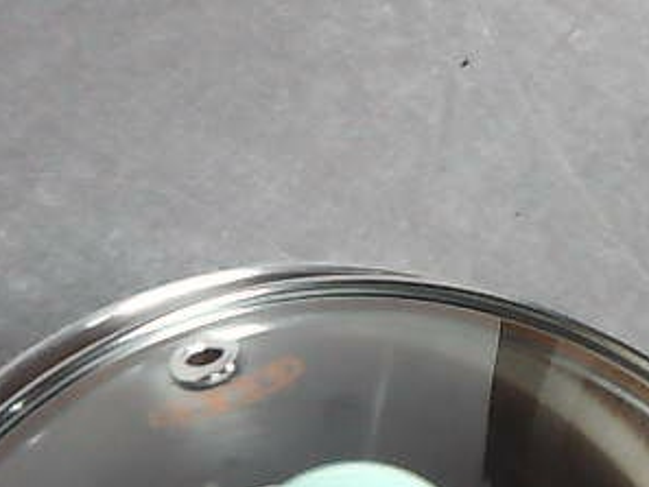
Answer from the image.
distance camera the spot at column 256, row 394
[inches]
7.0 inches
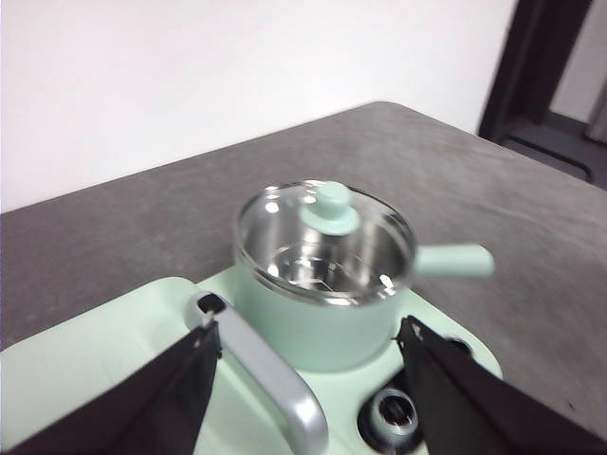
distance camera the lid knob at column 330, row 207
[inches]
13.6 inches
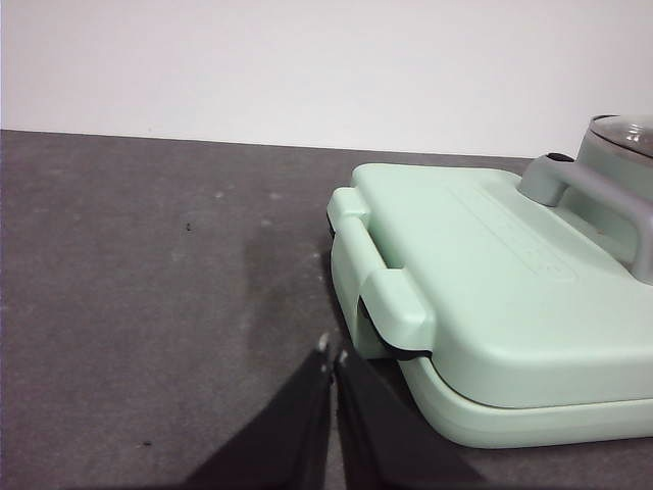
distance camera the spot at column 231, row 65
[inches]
25.3 inches
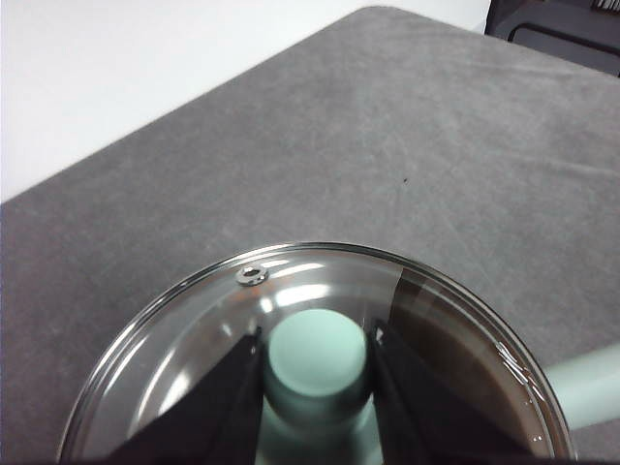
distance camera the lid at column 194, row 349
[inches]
6.5 inches
